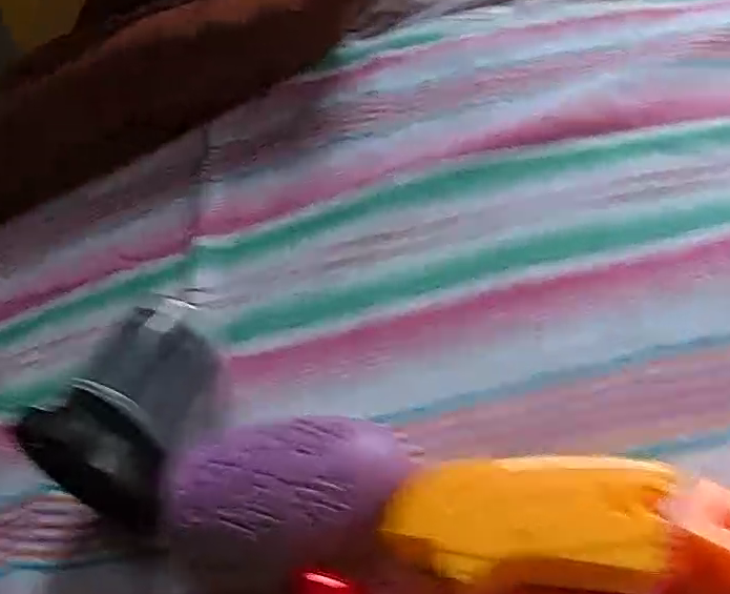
Measured from the camera, the point at (221, 272) is 26.3 centimeters away.
The point at (157, 203) is at a depth of 31.7 centimeters.
The point at (0, 222) lies at roughly 38.2 centimeters from the camera.
The point at (545, 0) has a depth from the camera of 34.9 centimeters.
Taking depth into account, the point at (666, 12) and the point at (0, 222) are 41.9 centimeters apart.
Between the point at (504, 96) and the point at (426, 294), the more distant from the lens is the point at (504, 96).
The point at (666, 12) is at a depth of 30.6 centimeters.
